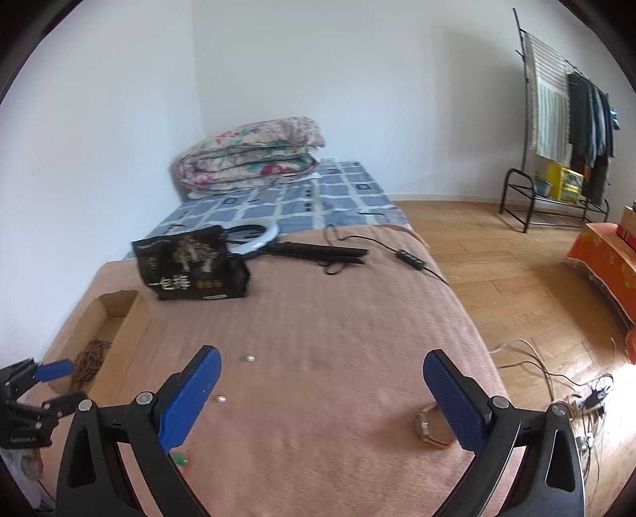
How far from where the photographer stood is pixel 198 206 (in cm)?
102.2

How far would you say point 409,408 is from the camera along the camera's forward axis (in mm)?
248

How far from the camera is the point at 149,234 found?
2.836 feet

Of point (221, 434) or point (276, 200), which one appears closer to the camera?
point (221, 434)

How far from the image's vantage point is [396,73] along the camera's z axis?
1120mm

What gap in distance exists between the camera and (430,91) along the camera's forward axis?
1.17 metres

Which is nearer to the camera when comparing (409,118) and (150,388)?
(150,388)

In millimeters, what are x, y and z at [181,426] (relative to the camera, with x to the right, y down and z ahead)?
(-49, 53, 64)

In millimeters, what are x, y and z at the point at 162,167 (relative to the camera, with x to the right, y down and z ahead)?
(-770, -533, 933)

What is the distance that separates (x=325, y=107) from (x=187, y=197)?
3.301ft

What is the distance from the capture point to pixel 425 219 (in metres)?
1.38

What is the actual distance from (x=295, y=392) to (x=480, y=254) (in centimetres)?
116.1

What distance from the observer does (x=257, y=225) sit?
2.240 feet

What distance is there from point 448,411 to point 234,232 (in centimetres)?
73.1

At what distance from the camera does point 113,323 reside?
39.5 cm

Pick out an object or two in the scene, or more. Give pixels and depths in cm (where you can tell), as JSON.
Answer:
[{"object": "brown bracelet", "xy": [431, 430]}, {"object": "folded quilt", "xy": [250, 155], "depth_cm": 103.5}, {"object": "ring light", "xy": [254, 238]}]

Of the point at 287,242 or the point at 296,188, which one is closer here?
the point at 287,242

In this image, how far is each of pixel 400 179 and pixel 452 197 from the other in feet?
1.54
